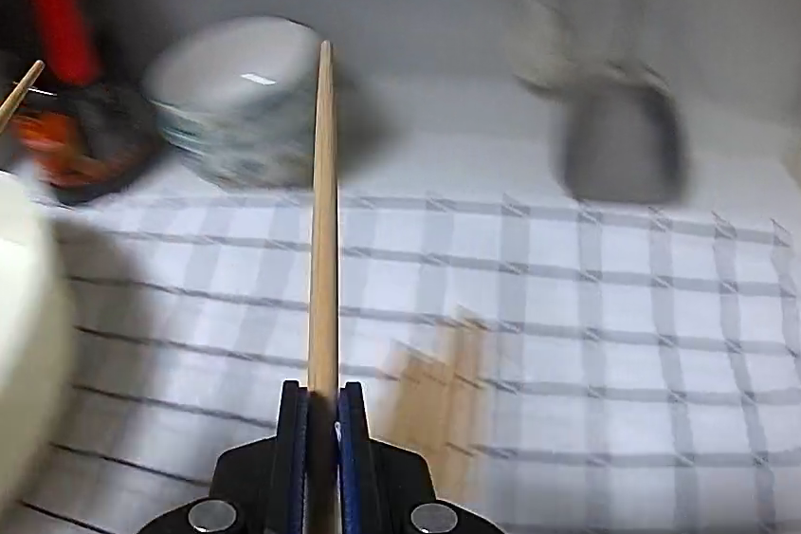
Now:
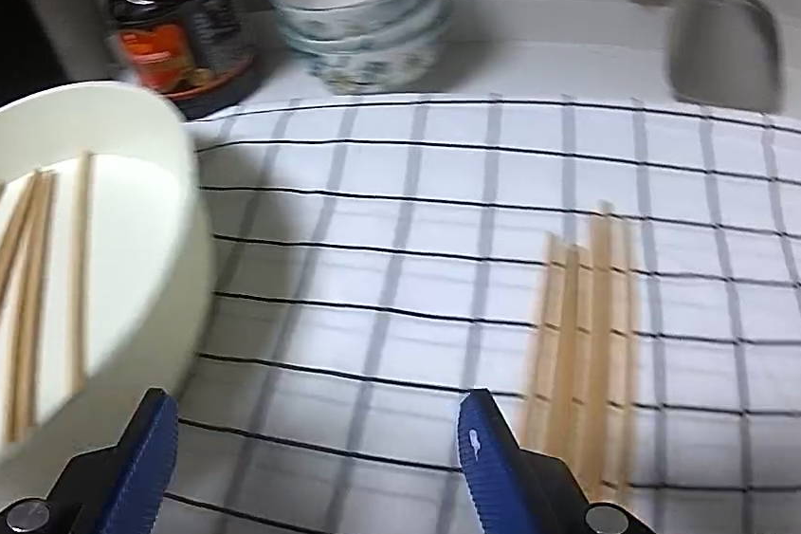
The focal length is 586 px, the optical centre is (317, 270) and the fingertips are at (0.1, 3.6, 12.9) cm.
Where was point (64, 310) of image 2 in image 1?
out of view
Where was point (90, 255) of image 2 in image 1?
out of view
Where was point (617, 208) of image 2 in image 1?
[477, 314]
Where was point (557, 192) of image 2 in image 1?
[414, 296]
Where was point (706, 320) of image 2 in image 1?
[567, 434]
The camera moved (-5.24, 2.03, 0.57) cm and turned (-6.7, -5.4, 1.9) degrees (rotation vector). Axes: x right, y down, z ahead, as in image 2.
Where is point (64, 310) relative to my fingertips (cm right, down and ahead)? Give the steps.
Match in image 1: out of view, so can't triangulate
Depth ≈ 31.3 cm
Right of the camera ≈ -14.5 cm
Down from the camera ≈ 2.3 cm
From the fingertips = (right, down, depth) - fingertips = (-14.5, 2.3, 31.3) - (0.1, 3.6, 12.9) = (-14.6, -1.3, 18.4) cm
Between the fingers? no
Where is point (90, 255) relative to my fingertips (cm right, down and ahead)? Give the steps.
Match in image 1: out of view, so can't triangulate
Depth ≈ 33.7 cm
Right of the camera ≈ -13.8 cm
Down from the camera ≈ -0.9 cm
From the fingertips = (right, down, depth) - fingertips = (-13.8, -0.9, 33.7) - (0.1, 3.6, 12.9) = (-13.9, -4.5, 20.8) cm
Between the fingers? no
